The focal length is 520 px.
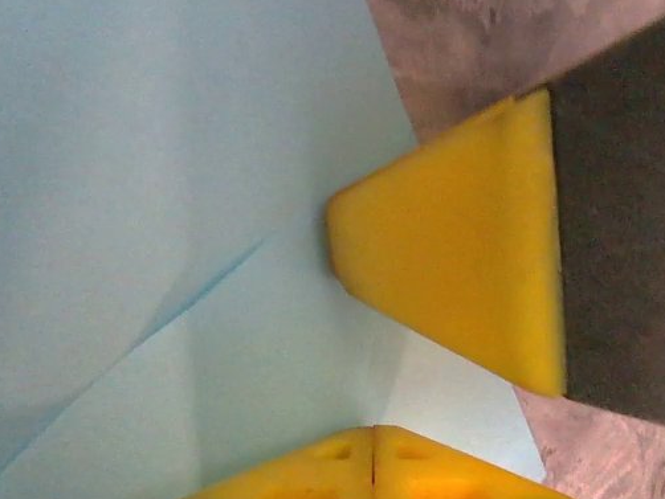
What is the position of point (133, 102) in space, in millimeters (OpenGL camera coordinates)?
(-25, 19, -68)

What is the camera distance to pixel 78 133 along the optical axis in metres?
0.064

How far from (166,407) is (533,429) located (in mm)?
96

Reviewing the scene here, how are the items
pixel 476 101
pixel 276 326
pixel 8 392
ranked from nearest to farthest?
pixel 8 392
pixel 276 326
pixel 476 101

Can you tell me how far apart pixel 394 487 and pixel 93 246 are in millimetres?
49

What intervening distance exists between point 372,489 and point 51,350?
4.4 centimetres

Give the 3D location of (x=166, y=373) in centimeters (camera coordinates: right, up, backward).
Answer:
(-2.3, -1.7, -7.3)

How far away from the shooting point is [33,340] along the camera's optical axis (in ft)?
0.207

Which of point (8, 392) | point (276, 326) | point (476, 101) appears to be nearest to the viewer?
point (8, 392)

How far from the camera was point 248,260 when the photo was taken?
3.10 inches

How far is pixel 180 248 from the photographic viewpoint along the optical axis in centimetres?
7.3

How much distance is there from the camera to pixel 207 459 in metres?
0.077

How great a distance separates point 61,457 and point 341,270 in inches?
1.77

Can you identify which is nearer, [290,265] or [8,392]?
[8,392]

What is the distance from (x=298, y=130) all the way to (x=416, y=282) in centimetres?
3.1

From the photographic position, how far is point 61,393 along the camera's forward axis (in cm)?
6.5

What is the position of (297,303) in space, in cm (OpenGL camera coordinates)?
(-0.6, -0.9, -8.4)

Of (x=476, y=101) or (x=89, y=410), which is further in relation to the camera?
(x=476, y=101)

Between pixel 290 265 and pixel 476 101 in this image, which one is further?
pixel 476 101

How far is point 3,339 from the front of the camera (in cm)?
6.1

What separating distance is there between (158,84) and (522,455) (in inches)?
4.59

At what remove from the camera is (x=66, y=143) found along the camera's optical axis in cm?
6.4

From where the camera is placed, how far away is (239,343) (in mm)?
79
